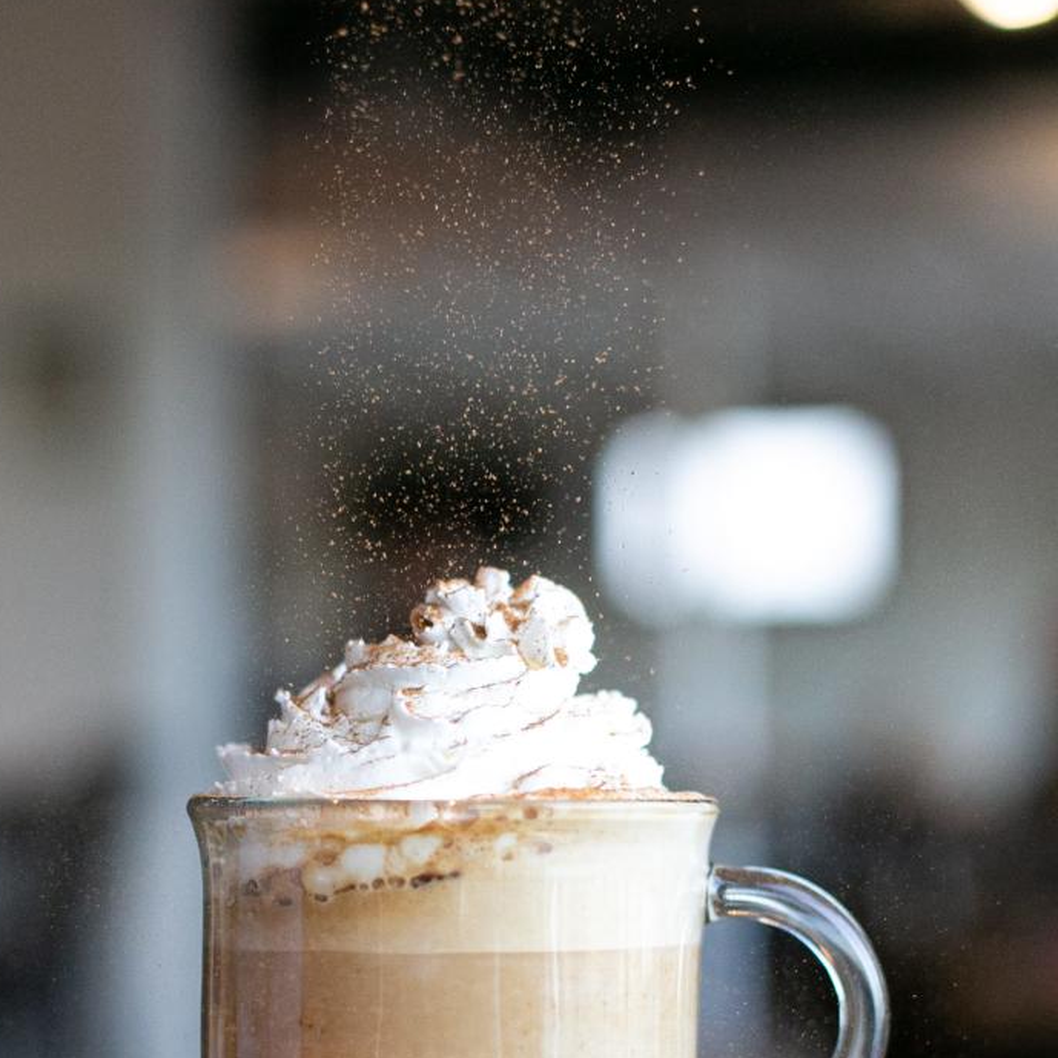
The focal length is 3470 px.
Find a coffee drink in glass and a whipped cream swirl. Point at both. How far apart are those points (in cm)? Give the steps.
Coffee drink in glass: at (479, 1055), depth ~ 59.5 cm
Whipped cream swirl: at (458, 710), depth ~ 60.7 cm
Gap across the image ~ 6.0 cm
Depth gap = 60.7 - 59.5 = 1.2 cm
Straight-line distance = sqrt(gap across the image**2 + depth gap**2) = sqrt(6.0**2 + 1.2**2) = 6.1 cm
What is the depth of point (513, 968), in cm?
59.5
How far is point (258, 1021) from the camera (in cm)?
61.2
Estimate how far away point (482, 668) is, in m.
0.61
